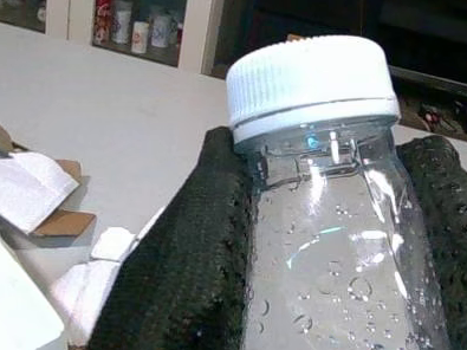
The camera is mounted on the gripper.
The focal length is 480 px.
One statement says the bottle @ <344, 326> is right of the image centre; another says it is left. Which should be accepted, the second or the first?
Answer:
the first
If the camera pans steadily, which direction, left or right, keeps the bottle @ <344, 326> in view the longest?
Answer:
right
If you ran np.flipud on the photo, which side would the white cap @ <326, 78> appear on, left or right?
Answer:
right
